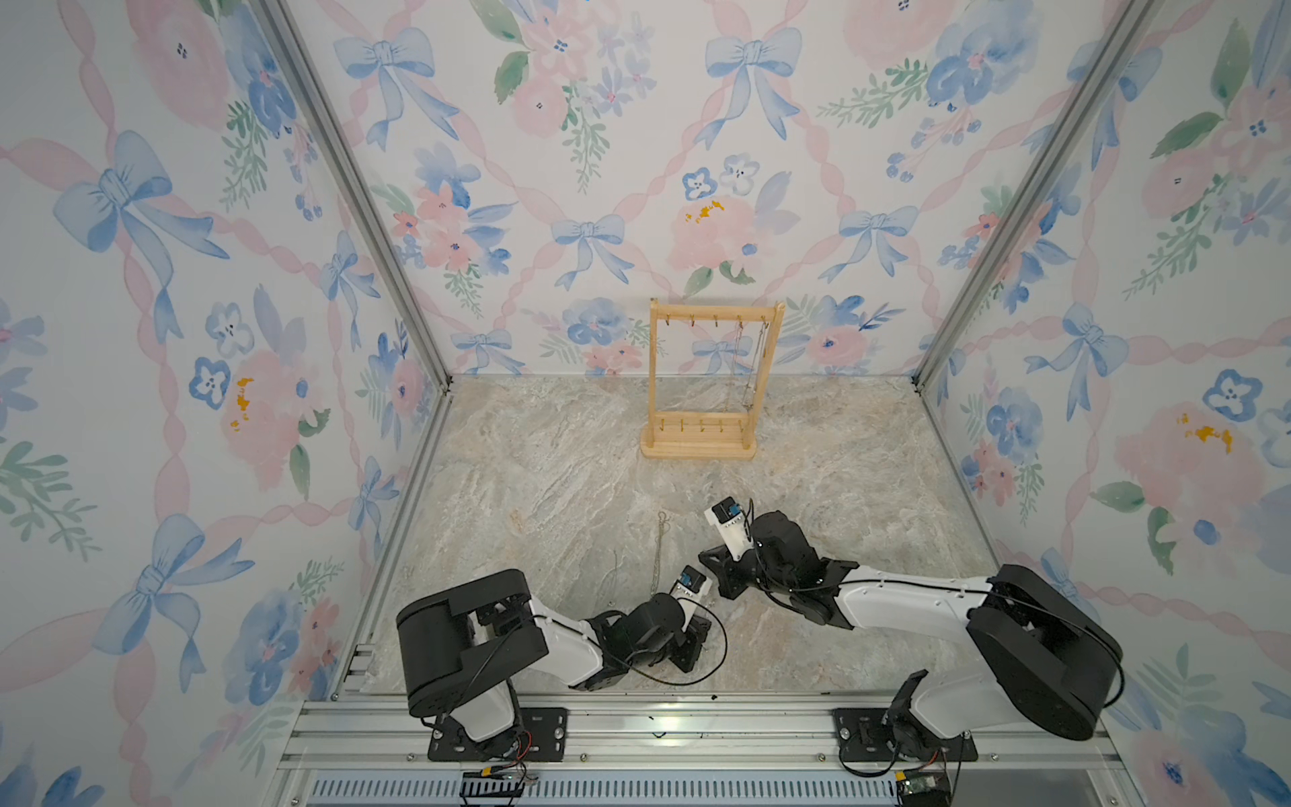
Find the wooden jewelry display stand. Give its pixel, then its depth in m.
(670, 434), 1.113 m
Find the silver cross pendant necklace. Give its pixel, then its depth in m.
(736, 351), 1.243 m
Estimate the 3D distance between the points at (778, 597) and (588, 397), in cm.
61.3
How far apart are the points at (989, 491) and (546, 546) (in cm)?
90.7
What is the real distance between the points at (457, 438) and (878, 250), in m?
0.975
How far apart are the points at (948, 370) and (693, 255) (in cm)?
66.7
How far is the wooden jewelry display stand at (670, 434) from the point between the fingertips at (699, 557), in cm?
32.3
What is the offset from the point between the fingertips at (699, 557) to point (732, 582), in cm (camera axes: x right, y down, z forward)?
4.2, 1.3, -9.8
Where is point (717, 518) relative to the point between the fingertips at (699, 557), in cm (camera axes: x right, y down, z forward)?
2.1, -8.3, -8.3
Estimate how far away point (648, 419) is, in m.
1.022
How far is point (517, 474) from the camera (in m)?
1.063
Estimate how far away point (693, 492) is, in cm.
103.1
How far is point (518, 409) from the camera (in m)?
1.176
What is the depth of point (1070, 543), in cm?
82.5
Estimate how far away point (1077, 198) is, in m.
0.818
